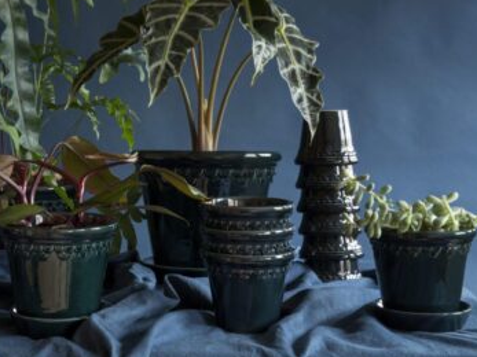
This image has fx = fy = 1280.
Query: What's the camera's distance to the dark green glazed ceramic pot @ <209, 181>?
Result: It's about 2.08 m away.
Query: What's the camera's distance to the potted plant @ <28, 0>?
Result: It's about 2.05 m away.
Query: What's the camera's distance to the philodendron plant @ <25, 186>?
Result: It's about 2.00 m away.
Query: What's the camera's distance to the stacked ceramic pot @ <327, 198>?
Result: It's about 2.16 m away.
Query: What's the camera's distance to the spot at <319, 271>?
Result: It's about 2.18 m away.
